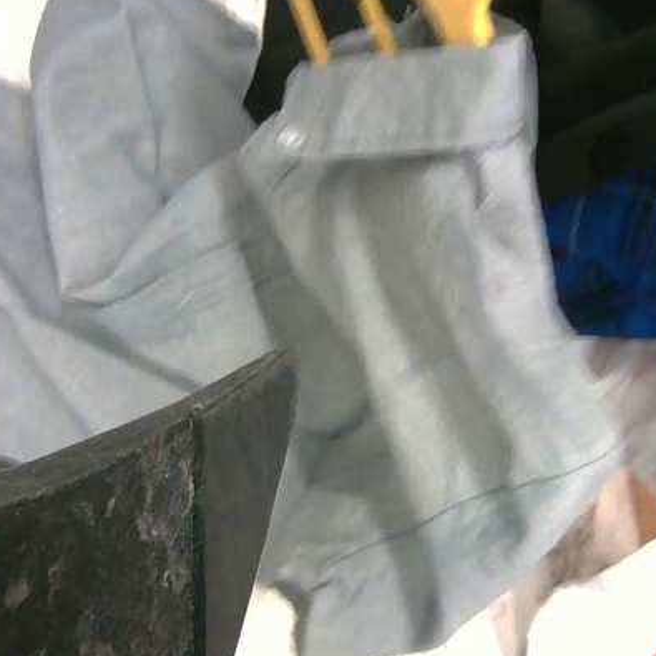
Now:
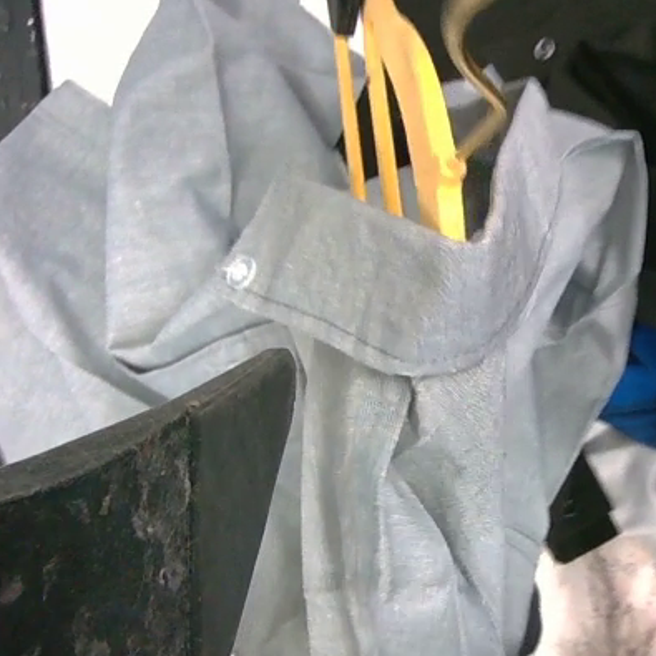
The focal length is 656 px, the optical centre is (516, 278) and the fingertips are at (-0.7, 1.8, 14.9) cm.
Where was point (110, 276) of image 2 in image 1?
[54, 227]
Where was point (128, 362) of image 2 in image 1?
[86, 301]
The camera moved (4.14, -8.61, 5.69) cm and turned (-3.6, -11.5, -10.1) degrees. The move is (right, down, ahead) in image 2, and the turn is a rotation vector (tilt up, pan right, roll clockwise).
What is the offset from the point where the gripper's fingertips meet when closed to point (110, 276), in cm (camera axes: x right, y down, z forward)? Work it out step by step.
In image 1: (54, 227)
Lens distortion: small
Corrected for the turn = (54, 227) rotated by (3.6, 11.5, 10.1) degrees = (242, 131)
Shift in y = 131 − 276 = -145 px
Pixels from centre = 131 − 278 = -147 px
Depth = (focal length × move down − pixels from centre × move ahead) ÷ shift = (656 × (-8.61) − (-147) × 5.69) ÷ (-145) = (-5648.16 − (-836.43)) ÷ (-145) = -4811.73 ÷ (-145) = 33.2 cm
Right of the camera ≈ -20.8 cm
Down from the camera ≈ -0.1 cm
From the fingertips = (right, down, depth) − fingertips = (-20.8, -0.1, 33.2) − (-0.7, 1.8, 14.9) = (-20.1, -1.9, 18.3) cm
Between the fingers? no
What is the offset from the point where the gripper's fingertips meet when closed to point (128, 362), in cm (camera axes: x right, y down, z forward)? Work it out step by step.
In image 1: (86, 301)
Lens distortion: small
Corrected for the turn = (86, 301) rotated by (3.6, 11.5, 10.1) degrees = (259, 202)
Shift in y = 202 − 362 = -160 px
Pixels from centre = 202 − 278 = -76 px
Depth = (focal length × move down − pixels from centre × move ahead) ÷ shift = (656 × (-8.61) − (-76) × 5.69) ÷ (-160) = (-5648.16 − (-432.44)) ÷ (-160) = -5215.72 ÷ (-160) = 32.6 cm
Right of the camera ≈ -19.5 cm
Down from the camera ≈ 4.2 cm
From the fingertips = (right, down, depth) − fingertips = (-19.5, 4.2, 32.6) − (-0.7, 1.8, 14.9) = (-18.8, 2.4, 17.7) cm
Between the fingers? no
